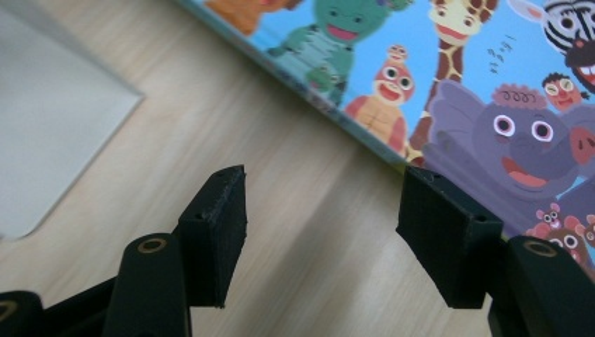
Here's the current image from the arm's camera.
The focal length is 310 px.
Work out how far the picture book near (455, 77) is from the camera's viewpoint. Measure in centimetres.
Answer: 12.2
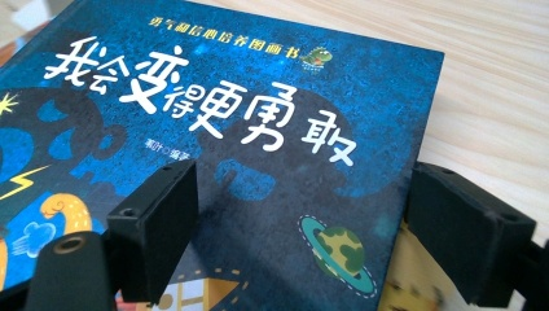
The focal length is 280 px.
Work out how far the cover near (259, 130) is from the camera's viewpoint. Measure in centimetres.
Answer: 10.5
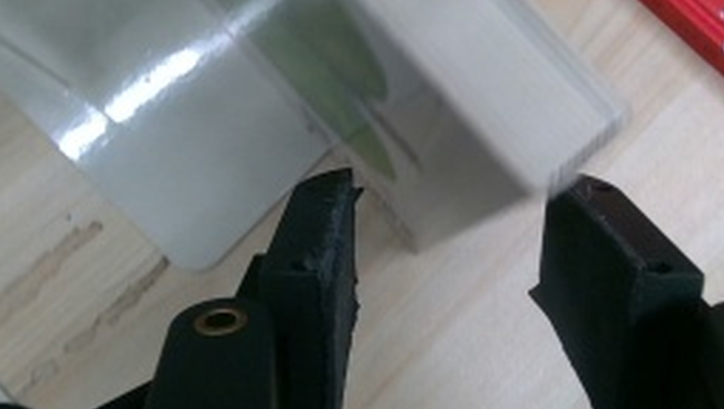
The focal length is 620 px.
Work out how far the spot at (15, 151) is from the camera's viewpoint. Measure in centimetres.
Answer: 20.0
